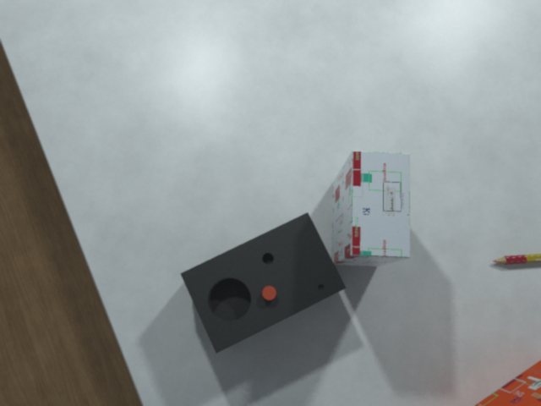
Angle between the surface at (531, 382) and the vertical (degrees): 0°
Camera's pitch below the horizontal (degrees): 79°
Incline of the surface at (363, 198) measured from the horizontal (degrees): 0°
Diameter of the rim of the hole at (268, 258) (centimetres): 1.2 centimeters
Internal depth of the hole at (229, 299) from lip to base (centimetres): 2.0 centimeters
